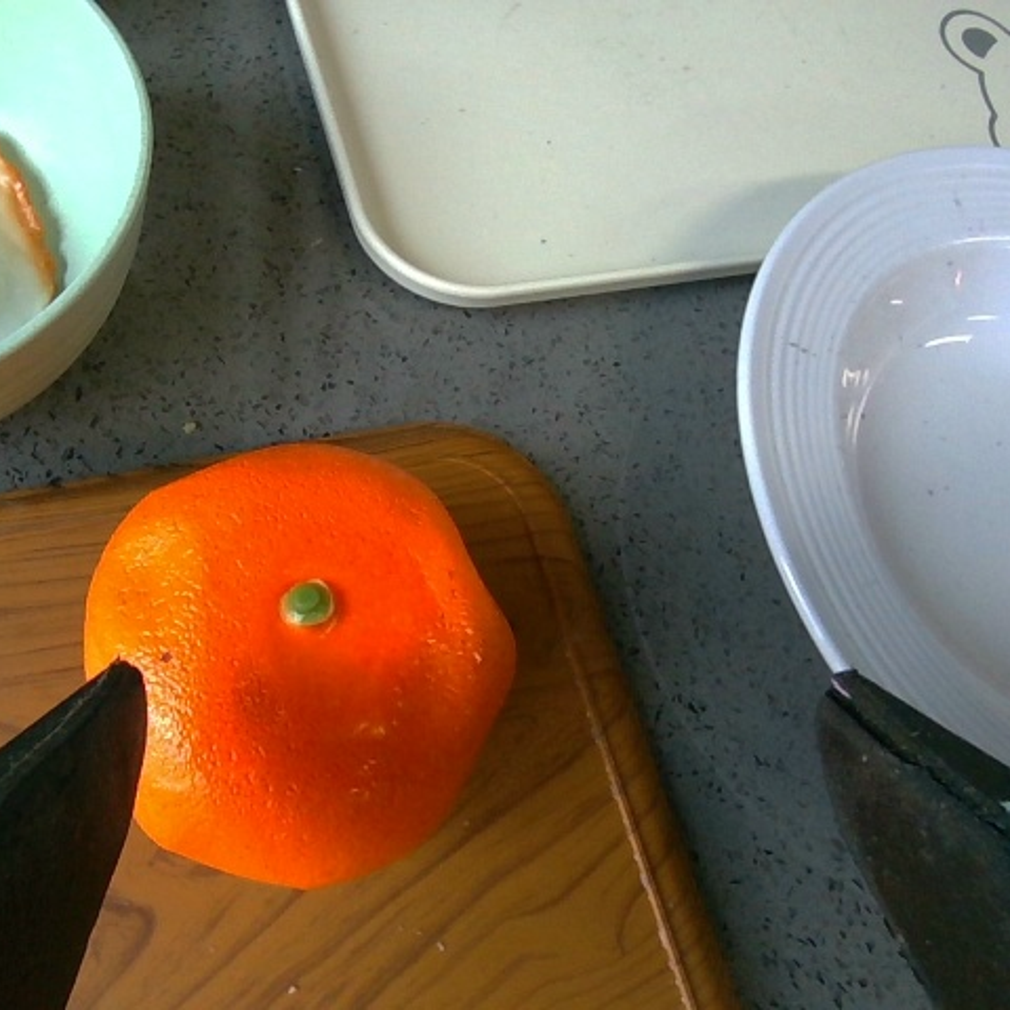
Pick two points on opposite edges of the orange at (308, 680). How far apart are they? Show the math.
Actual size ≈ 6.7 cm
Opposite edges: (234, 457), (372, 870)
Apparent size = √((372 − 234)² + (870 − 457)²) = 435 px
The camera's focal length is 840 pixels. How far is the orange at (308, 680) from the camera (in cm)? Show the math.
Depth = focal length × actual size ÷ apparent size = 840 × 6.7 ÷ 435 = 12.9 cm
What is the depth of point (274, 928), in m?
0.156
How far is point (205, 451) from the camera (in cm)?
20.1
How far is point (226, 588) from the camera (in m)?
0.121
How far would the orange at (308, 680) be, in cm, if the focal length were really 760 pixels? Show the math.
Depth = focal length × actual size ÷ apparent size = 760 × 6.7 ÷ 435 = 11.7 cm
